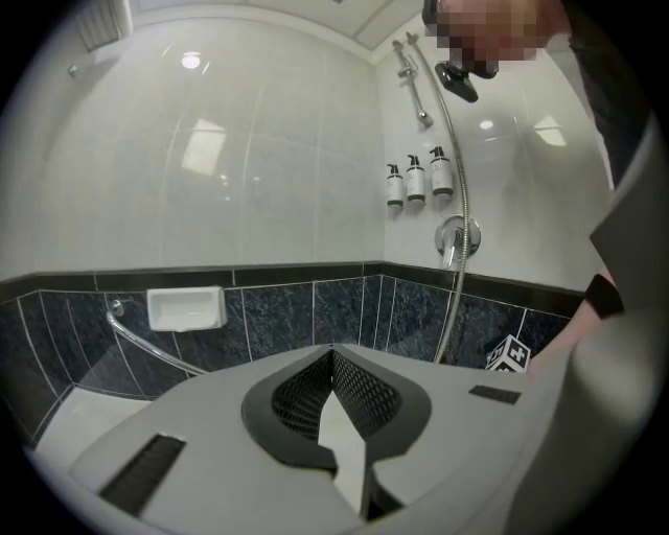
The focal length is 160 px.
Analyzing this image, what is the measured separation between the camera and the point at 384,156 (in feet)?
2.076

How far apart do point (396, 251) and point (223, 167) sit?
0.679 metres

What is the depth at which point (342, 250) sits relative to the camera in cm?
58.0

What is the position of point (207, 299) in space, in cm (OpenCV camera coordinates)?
(-33.9, 9.6, 36.5)

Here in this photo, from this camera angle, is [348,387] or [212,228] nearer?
[348,387]

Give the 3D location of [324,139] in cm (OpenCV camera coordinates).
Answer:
(-2.3, -45.9, 48.7)

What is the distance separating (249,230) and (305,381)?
43.8 cm

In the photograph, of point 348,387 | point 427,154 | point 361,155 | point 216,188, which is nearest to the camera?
point 348,387

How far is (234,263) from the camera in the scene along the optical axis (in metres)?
0.408

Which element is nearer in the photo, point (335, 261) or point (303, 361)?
point (303, 361)

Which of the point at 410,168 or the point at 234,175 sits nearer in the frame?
the point at 234,175

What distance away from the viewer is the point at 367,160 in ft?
1.929

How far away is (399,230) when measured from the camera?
60.8cm

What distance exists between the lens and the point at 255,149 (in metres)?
0.387

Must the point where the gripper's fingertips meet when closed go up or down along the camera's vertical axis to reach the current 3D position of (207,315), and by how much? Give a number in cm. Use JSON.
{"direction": "down", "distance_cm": 8.5}

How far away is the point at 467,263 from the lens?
386 mm

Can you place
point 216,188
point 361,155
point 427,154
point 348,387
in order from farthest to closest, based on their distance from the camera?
point 361,155 → point 427,154 → point 216,188 → point 348,387

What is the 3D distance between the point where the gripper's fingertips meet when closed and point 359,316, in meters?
0.594

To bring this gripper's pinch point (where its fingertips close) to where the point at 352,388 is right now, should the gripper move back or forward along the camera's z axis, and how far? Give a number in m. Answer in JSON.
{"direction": "back", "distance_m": 0.033}

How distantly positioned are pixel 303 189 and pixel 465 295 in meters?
0.607

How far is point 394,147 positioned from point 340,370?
0.816 m

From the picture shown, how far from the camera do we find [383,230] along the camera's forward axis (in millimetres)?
673

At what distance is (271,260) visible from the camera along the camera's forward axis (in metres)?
0.459

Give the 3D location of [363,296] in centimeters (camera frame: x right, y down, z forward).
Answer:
(14.0, 13.6, 66.4)

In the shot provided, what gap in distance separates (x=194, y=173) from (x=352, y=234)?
0.552 m

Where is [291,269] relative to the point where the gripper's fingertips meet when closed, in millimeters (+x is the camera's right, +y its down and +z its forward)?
(-134, -40, 380)

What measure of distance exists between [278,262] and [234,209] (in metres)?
0.202
